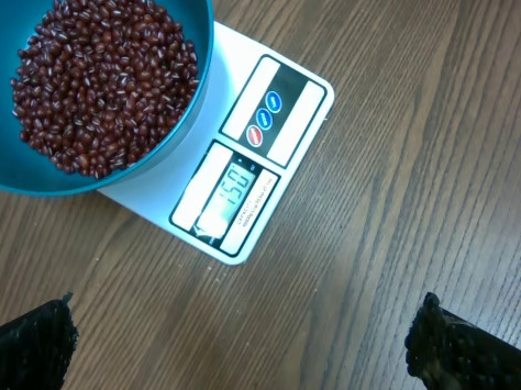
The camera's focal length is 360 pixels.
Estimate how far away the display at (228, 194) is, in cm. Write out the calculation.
Actual size: about 5.4 cm
Edge pixels: (206, 234), (244, 168)
Size in the image = sqrt((244 - 206)^2 + (234 - 168)^2) = 76 px
Distance from the camera = focal length * actual size / size in the image = 360 * 5.4 / 76 = 25.6 cm
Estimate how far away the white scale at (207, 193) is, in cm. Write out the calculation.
Actual size: about 15.1 cm
Edge pixels: (169, 232), (273, 51)
Size in the image = sqrt((273 - 169)^2 + (232 - 51)^2) = 209 px
Distance from the camera = focal length * actual size / size in the image = 360 * 15.1 / 209 = 26.0 cm
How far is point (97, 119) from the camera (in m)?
0.226
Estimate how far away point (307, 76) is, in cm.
25.9
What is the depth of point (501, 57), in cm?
26.9
